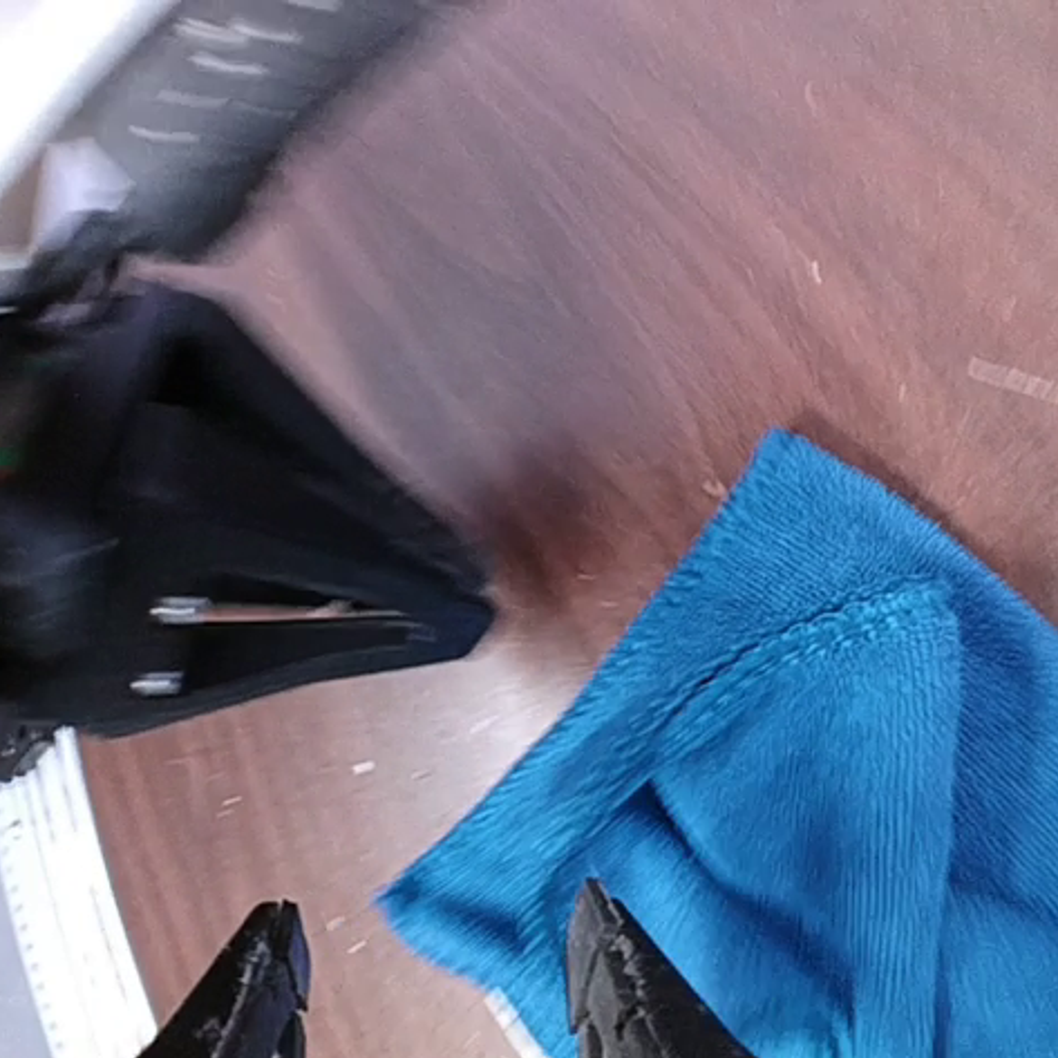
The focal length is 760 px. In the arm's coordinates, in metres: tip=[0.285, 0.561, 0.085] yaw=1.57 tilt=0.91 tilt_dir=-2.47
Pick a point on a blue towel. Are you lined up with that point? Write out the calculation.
Blue towel: pixel (844, 770)
Spot straight below the gripper: (609, 871)
Gap right in the picture ≈ 0.045 m
Gap up in the picture ≈ 0.018 m
Picture right, in the arm's axes = (cos(yaw), sin(yaw)) = (cos(1.57), sin(1.57)) = (0.001, 1.000)
Picture up, in the arm's axes = (-sin(yaw), cos(yaw)) = (-1.000, 0.001)
Move = gap right · picture right + gap up · picture up = 0.045 · (0.001, 1.000) + 0.018 · (-1.000, 0.001) = (-0.018, 0.045) m
Target = tip + move = (0.285, 0.561) + (-0.018, 0.045) = (0.267, 0.606) m
Distance to move = √((-0.018)² + 0.045²) = 0.048 m
Lined up (within 0.02 m)? 0.048 ≥ 0.02, so no
